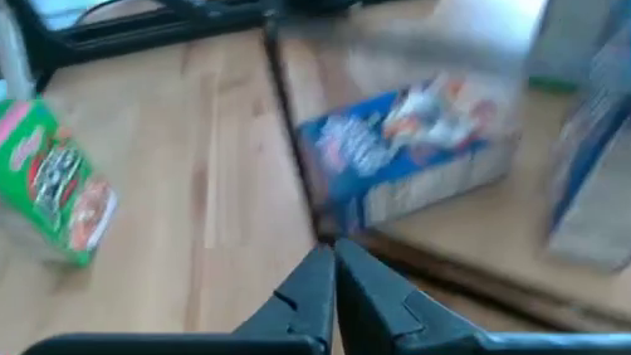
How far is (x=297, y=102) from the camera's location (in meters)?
0.43

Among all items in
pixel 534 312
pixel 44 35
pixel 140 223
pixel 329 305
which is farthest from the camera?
pixel 44 35

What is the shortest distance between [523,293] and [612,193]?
92 millimetres

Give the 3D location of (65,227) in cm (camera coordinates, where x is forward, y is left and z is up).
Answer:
(30.3, 19.3, -3.8)

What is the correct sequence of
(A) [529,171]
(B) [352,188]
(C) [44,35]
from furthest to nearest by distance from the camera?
(C) [44,35] → (A) [529,171] → (B) [352,188]

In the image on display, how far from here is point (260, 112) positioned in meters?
0.43

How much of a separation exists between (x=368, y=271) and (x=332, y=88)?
36.9cm

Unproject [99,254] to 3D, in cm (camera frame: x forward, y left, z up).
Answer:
(33.1, 18.1, -6.5)

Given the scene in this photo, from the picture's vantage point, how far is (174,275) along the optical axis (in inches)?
12.21

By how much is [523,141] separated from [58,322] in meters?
0.37

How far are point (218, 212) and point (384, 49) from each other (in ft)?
0.87

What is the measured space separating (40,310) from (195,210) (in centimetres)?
14.0

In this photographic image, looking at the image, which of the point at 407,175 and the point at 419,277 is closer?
the point at 407,175

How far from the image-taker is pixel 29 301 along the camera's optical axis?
1.014 ft

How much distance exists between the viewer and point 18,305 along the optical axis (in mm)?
308

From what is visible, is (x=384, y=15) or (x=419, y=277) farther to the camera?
(x=384, y=15)

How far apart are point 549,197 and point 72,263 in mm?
347

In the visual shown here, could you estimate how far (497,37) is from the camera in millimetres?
379

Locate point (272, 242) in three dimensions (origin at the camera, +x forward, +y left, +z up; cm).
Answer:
(31.9, 3.4, -5.1)

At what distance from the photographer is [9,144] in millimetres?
256

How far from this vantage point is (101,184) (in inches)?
13.55

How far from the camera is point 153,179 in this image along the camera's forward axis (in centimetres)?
38.2

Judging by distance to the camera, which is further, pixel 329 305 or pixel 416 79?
pixel 416 79
